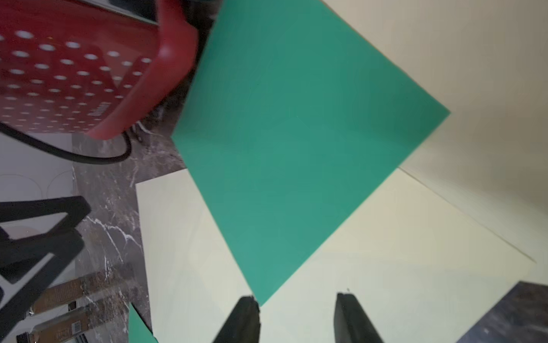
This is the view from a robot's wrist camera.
farther one between the spot at (x=246, y=94) and the spot at (x=176, y=150)	spot at (x=176, y=150)
distance from camera to the spot at (x=190, y=166) (centimeters)	27.5
the spot at (x=13, y=311) depth estimate (centimeters)	14.9
nearest to cam (the spot at (x=404, y=328)|the spot at (x=217, y=262))	spot at (x=404, y=328)
the spot at (x=404, y=235) distance from lens (centimeters)	13.2
